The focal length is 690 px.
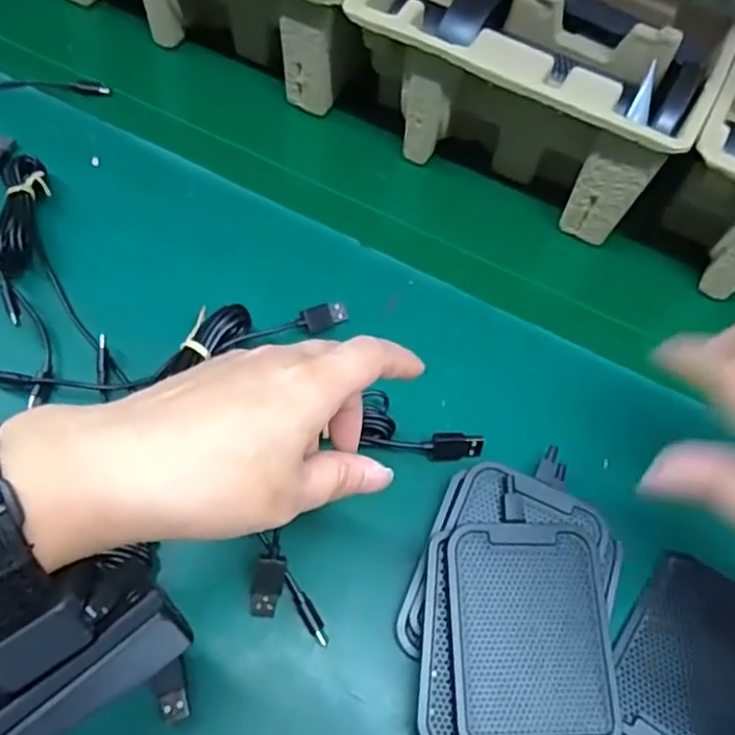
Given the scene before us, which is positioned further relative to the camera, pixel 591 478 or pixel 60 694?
pixel 591 478

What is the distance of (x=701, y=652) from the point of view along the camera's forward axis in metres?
0.36

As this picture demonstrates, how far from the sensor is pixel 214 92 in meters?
0.57

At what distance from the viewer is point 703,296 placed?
48.4 cm

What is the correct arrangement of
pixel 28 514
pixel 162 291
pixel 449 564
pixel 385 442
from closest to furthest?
pixel 28 514 → pixel 449 564 → pixel 385 442 → pixel 162 291

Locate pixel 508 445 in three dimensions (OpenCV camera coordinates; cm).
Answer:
(8.1, 4.5, 40.3)

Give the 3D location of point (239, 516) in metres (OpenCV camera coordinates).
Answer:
(-0.041, 0.047, 0.218)

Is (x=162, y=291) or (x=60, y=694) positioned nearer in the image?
(x=60, y=694)

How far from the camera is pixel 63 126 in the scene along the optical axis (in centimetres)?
48.0

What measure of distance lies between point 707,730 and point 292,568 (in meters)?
0.21

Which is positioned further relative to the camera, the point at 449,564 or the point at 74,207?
the point at 74,207

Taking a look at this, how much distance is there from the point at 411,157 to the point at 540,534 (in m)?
0.29

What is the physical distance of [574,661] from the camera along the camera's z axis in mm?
336

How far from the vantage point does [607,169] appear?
43.1 cm

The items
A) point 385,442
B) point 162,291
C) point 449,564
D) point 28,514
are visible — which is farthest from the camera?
point 162,291

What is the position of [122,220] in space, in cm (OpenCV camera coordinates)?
(-16.6, -10.0, 45.6)

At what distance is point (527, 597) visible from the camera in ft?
1.12

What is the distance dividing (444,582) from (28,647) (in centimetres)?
20.5

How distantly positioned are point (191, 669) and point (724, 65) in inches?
18.12

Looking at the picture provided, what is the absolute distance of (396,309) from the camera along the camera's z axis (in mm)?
439

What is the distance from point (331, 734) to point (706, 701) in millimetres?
184

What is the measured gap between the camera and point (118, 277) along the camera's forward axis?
1.435 feet

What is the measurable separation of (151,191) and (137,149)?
4.2cm
